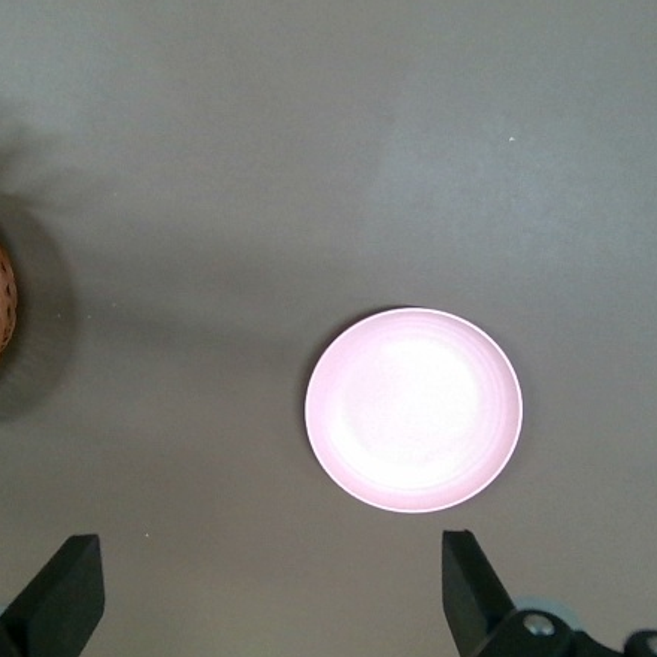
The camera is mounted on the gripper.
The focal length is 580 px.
Operator: Would you need to slide right to line up with the pink plate near (415, 402)? True or false?
Robot: True.
Operator: Ignoring left-right and up-down, how far ahead of the fingers along the gripper's pointing direction is the pink plate near (415, 402)? Reply in plain English.
Robot: For the fingertips to be even with the pink plate near (415, 402), the arm must advance 375 millimeters.
